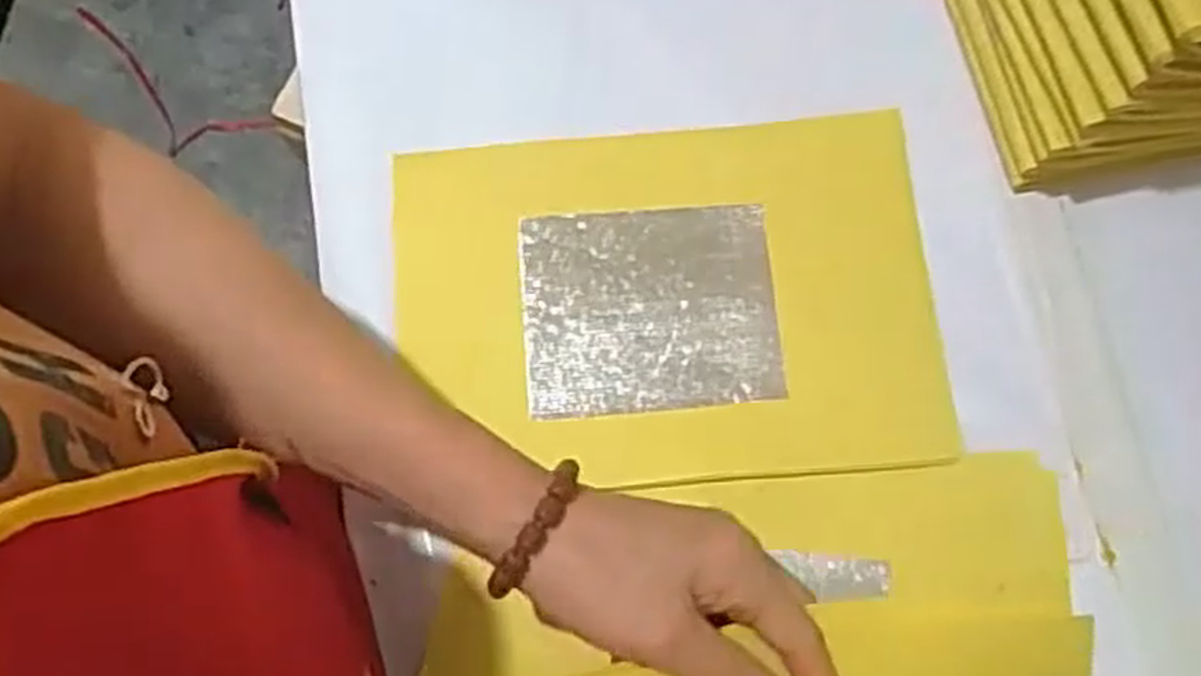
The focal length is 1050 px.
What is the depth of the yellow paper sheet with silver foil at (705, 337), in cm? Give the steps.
Edges: (394, 334), (930, 287)
Actual size ≈ 22.9 cm
Size in pixels = √((930 - 394)² + (334 - 287)²) = 538 px
Distance = focal length · actual size / size in pixels = 1050 · 22.9 / 538 = 44.7 cm
